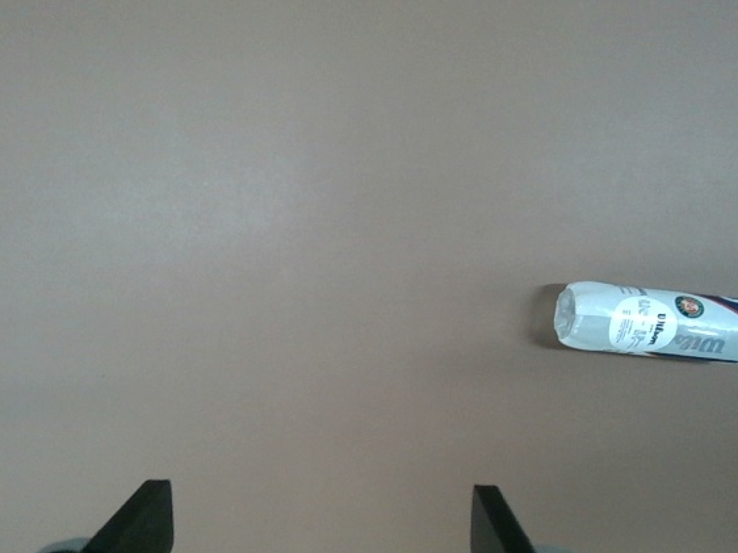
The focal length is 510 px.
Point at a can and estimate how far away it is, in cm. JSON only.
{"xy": [600, 315], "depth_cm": 52.9}
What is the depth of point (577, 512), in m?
0.643
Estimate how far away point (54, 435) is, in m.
0.652
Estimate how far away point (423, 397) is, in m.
0.625
